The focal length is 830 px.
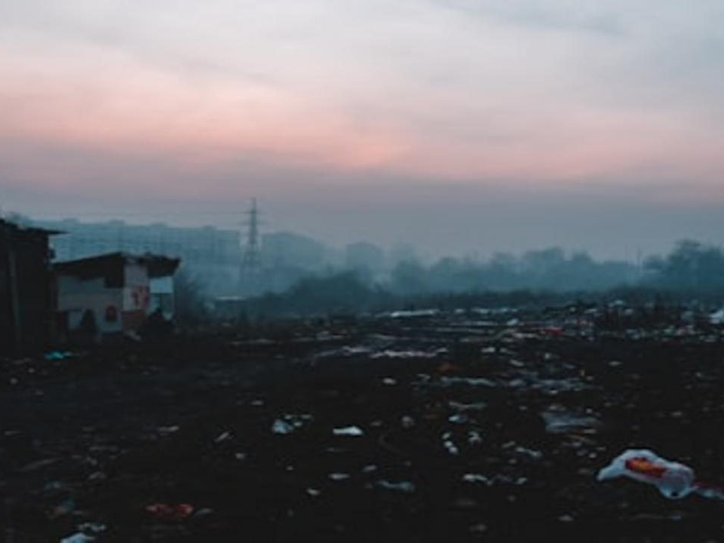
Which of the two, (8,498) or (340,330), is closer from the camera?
(8,498)

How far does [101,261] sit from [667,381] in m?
14.9

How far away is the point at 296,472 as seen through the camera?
6.61 metres

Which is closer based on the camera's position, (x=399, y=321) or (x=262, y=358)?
(x=262, y=358)

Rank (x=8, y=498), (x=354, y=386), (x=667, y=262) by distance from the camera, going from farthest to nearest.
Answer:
1. (x=667, y=262)
2. (x=354, y=386)
3. (x=8, y=498)

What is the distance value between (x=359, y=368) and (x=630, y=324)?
1454 cm

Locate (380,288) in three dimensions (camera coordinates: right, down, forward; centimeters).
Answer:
(148, 138, 6703)

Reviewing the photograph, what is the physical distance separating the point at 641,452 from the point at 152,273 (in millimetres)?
20083

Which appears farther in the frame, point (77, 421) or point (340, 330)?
point (340, 330)

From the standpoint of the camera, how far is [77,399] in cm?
1128

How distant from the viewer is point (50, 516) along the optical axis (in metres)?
5.28

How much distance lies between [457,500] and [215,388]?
771 centimetres

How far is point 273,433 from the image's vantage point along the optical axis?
8.39 m

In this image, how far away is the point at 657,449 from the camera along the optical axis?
7.28 meters

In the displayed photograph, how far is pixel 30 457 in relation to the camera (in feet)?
23.9

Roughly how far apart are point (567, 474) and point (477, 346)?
15.0m

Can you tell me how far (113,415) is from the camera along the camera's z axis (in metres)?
9.85

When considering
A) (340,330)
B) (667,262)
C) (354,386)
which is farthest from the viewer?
(667,262)

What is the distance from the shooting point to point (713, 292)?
53118mm

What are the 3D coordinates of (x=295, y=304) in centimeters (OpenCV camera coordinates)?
(-415, 204, 5120)

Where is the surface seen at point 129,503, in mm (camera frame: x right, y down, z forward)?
(-1597, 1592, 5627)

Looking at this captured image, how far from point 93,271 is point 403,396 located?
514 inches

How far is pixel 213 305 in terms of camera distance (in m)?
47.0
